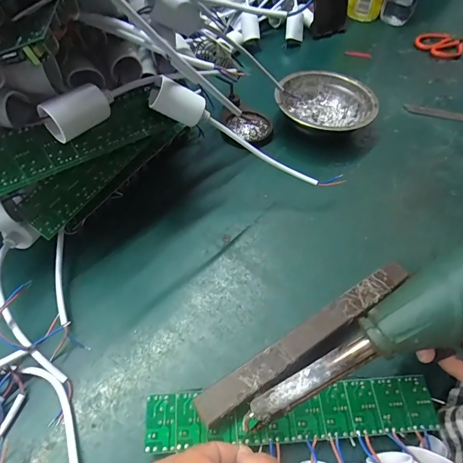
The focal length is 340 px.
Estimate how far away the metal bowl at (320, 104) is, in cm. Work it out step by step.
Edge pixels: (273, 93), (378, 110)
Real size ≈ 13.9 cm
Apparent size = √((378 - 273)² + (110 - 93)²) = 106 px
Distance = focal length × real size / apparent size = 340 × 13.9 / 106 = 44.6 cm
